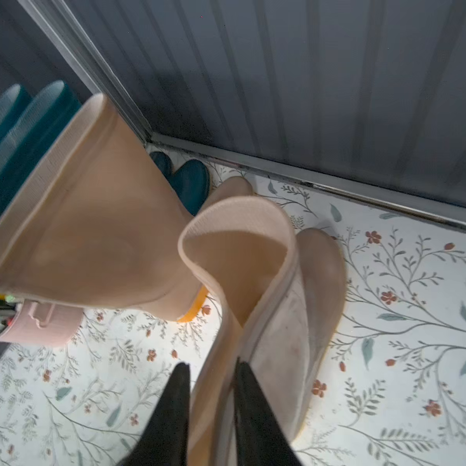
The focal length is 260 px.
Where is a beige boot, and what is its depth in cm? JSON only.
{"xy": [79, 245], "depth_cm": 22.7}
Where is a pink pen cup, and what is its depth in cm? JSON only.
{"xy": [46, 324], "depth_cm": 40.7}
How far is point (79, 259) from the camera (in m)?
0.228
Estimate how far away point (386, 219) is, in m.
0.354
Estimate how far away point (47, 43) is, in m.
0.462
